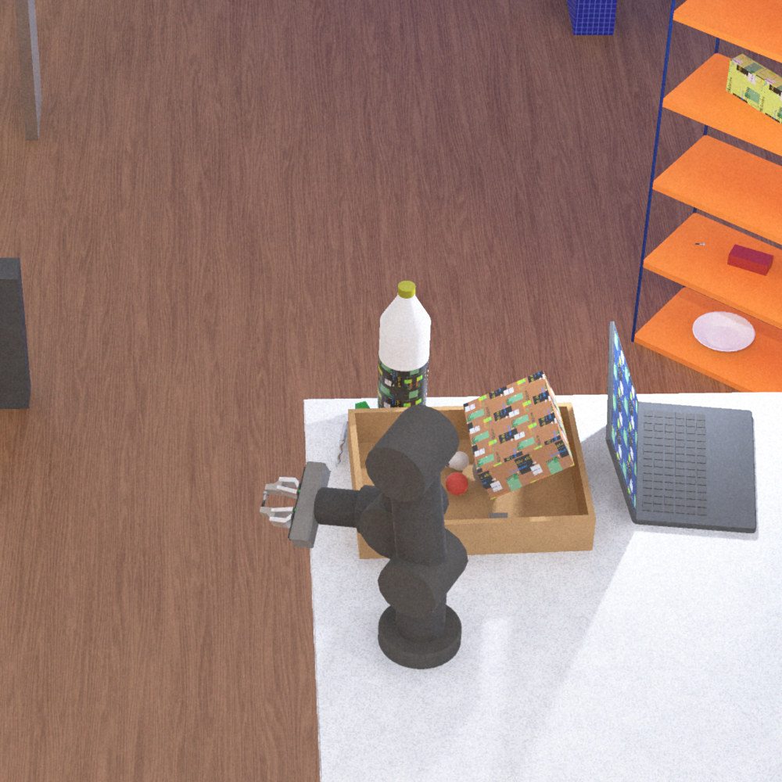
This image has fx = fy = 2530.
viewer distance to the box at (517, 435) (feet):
14.1
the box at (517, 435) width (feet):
0.5
